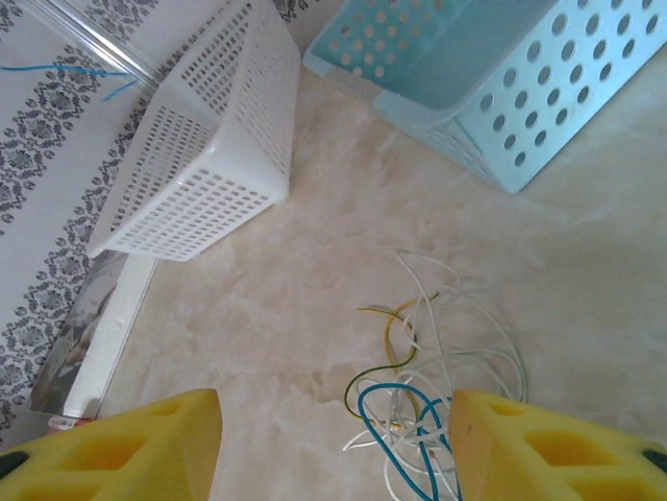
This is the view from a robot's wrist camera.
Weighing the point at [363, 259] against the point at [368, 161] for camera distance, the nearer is the point at [363, 259].
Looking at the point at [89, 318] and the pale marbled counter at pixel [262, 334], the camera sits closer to the pale marbled counter at pixel [262, 334].
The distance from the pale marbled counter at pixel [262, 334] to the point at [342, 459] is 137 millimetres.
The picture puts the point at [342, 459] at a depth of 238 millimetres.
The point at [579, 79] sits 204 millimetres from the camera.
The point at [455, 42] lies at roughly 344 millimetres from the camera.
